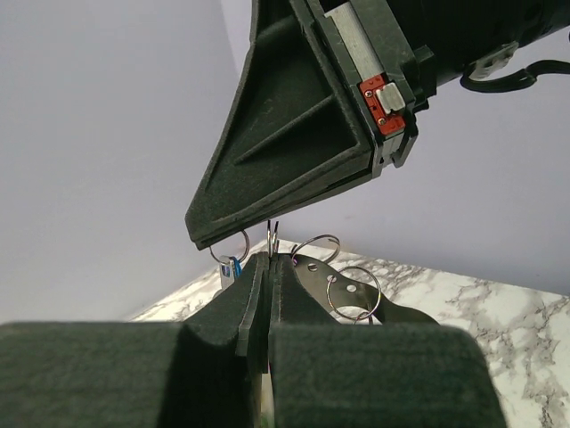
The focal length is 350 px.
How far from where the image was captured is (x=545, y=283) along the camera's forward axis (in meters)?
0.563

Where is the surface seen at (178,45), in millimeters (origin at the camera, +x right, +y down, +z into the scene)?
(-230, -361, 727)

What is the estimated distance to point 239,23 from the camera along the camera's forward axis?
2.543 ft

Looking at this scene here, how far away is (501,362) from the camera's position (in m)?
0.436

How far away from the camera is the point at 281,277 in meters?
0.115

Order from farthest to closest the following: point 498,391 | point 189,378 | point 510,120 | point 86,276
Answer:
point 86,276 > point 510,120 > point 498,391 > point 189,378

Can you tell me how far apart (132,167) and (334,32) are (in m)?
0.658

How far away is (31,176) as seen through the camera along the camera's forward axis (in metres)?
0.569

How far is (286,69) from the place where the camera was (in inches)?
5.53

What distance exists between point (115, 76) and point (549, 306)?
0.823 m

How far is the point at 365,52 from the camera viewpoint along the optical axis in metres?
0.114

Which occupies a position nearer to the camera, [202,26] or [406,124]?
[406,124]

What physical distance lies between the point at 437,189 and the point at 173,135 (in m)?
0.543

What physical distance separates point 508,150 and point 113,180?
0.687 metres

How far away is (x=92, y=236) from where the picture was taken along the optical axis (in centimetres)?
64.8

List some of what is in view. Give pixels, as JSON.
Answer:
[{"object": "small ring", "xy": [228, 251]}, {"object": "keyring", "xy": [272, 227]}]

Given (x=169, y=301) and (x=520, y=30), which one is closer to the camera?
(x=520, y=30)

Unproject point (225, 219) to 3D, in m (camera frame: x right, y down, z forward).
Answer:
(-0.025, 0.001, 0.142)
